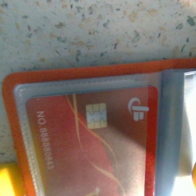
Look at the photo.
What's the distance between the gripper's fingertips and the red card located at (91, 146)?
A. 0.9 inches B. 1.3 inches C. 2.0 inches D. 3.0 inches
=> A
